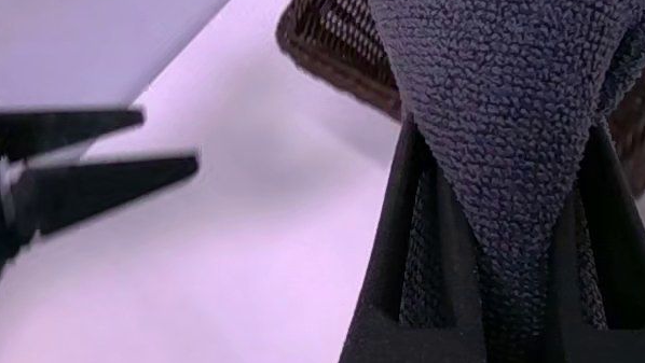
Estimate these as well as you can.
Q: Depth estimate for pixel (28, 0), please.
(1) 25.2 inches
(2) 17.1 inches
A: 1
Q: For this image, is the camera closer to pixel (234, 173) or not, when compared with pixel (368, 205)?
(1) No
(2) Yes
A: 1
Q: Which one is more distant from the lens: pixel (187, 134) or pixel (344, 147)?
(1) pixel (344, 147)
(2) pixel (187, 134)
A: 2
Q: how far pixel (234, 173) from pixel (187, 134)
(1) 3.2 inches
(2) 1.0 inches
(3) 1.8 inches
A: 1
